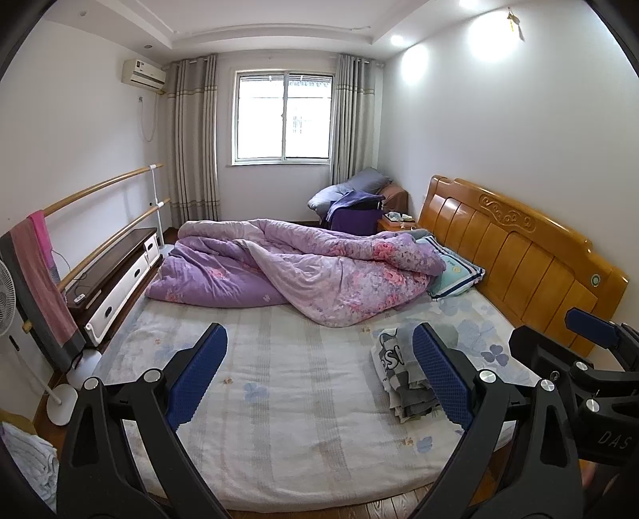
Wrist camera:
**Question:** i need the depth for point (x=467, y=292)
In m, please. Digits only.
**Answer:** 1.33

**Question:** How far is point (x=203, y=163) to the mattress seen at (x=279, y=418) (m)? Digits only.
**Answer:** 3.29

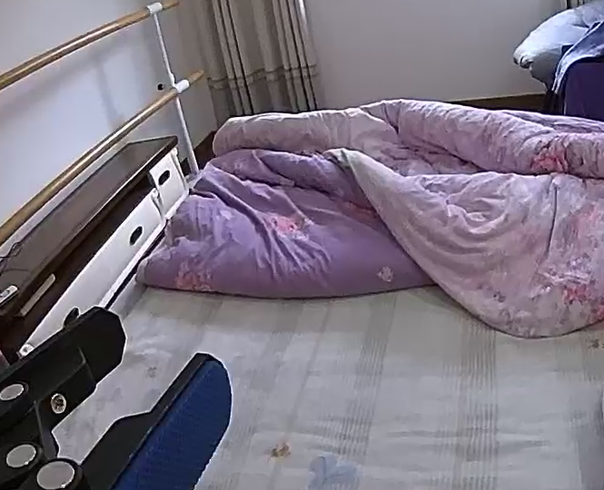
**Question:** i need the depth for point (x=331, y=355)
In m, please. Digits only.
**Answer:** 1.15

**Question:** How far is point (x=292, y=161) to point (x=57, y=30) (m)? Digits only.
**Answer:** 1.71

